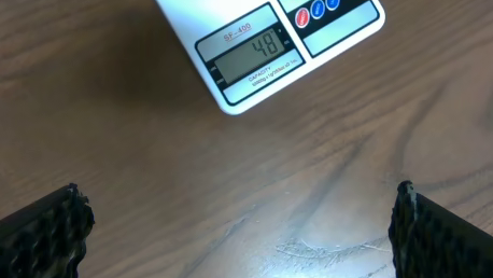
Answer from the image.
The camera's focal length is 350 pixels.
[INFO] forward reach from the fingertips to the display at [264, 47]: 0.185m
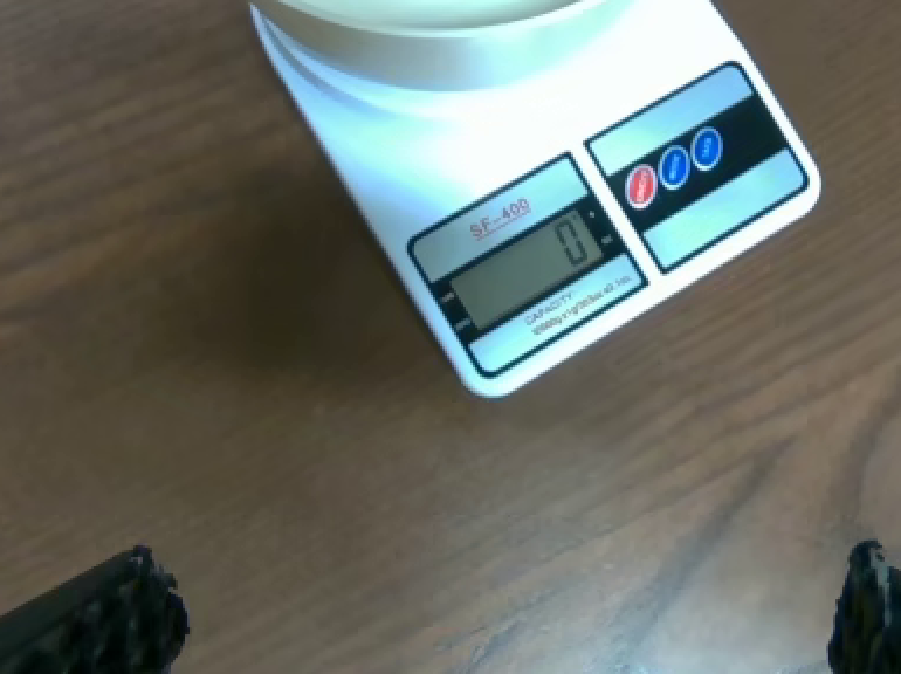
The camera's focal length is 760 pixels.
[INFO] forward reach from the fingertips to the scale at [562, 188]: 0.193m
